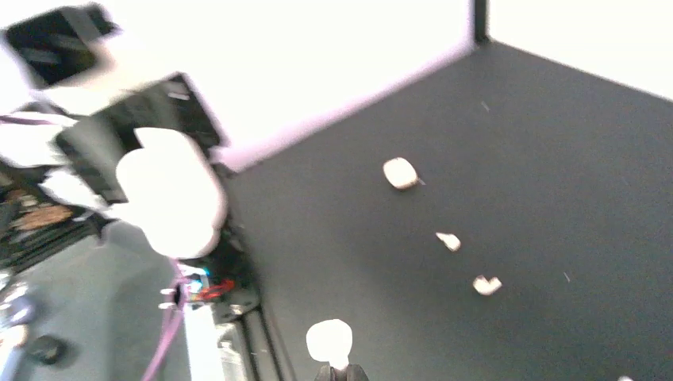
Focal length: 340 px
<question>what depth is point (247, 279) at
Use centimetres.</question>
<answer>about 54.2 cm</answer>
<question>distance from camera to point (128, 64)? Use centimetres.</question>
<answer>about 22.9 cm</answer>
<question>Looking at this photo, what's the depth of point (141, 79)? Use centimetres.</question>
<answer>about 23.8 cm</answer>
